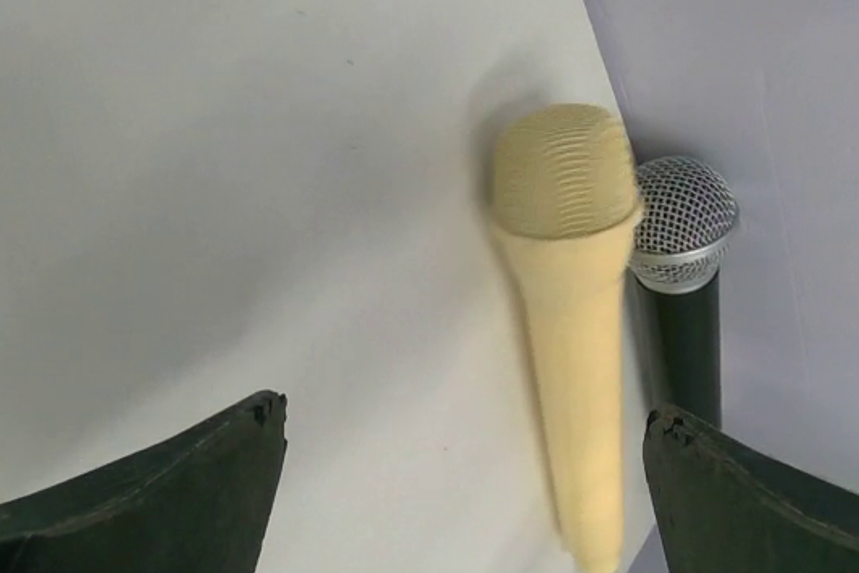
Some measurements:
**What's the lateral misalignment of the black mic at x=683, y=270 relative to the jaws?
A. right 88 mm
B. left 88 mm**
A

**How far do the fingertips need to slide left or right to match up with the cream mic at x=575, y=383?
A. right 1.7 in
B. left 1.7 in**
A

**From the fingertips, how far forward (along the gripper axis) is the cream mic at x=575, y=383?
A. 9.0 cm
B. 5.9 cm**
B

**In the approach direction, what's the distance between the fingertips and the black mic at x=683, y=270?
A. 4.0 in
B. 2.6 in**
A

